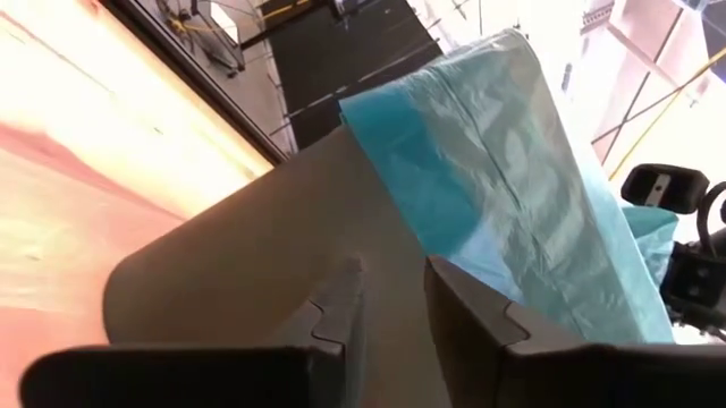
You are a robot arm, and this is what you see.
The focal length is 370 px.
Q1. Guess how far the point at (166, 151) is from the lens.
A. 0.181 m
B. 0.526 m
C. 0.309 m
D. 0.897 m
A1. C

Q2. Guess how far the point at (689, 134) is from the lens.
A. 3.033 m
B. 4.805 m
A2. A

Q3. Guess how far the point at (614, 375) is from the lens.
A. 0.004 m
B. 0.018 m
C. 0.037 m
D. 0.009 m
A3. C

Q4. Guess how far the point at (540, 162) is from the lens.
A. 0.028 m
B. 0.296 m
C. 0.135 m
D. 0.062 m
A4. C

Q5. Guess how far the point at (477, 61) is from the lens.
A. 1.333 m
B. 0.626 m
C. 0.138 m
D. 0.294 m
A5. C

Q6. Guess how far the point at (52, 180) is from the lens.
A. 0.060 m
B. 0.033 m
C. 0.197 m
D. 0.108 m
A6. C

